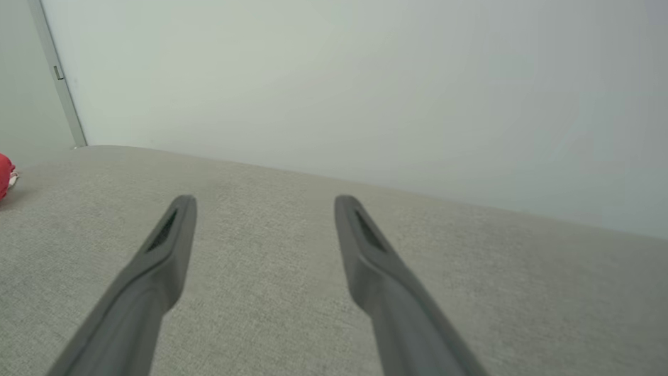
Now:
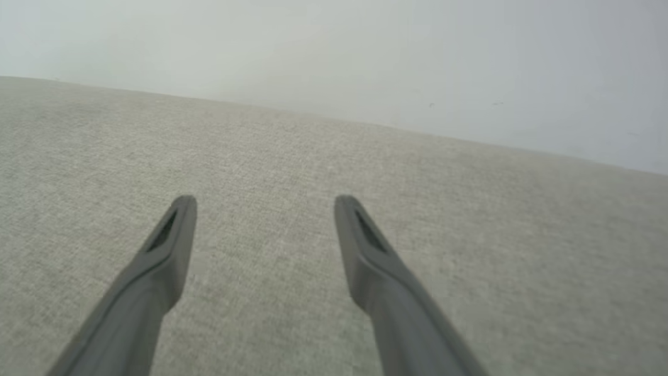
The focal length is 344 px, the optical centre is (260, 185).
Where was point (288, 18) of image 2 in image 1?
[349, 105]
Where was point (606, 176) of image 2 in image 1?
[587, 240]
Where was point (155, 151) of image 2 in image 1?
[281, 221]
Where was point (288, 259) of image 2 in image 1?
hidden
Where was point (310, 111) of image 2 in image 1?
[366, 173]
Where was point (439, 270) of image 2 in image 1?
[467, 300]
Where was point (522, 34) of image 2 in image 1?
[537, 120]
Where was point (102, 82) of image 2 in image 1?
[192, 146]
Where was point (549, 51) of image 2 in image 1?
[559, 133]
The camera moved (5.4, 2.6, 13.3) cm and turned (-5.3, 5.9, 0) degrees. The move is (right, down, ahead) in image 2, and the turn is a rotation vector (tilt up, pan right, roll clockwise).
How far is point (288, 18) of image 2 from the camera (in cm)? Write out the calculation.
Same point in image 1: (349, 105)
Lens distortion: small
Corrected for the turn = (349, 105) rotated by (5.3, -5.9, 0) degrees = (314, 73)
Disparity in y = 73 - 18 = 55 px
Pixels from centre = 73 - 185 = -112 px
Depth = (focal length * move down - pixels from centre * move ahead) / disparity = (344 * 2.6 - (-112) * 13.3) / 55 = (894.4 - (-1489.6)) / 55 = 2384 / 55 = 43.3 cm
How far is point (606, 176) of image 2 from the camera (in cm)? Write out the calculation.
Same point in image 1: (587, 240)
Lens distortion: too large to triangulate
Depth ≈ 20.3 cm
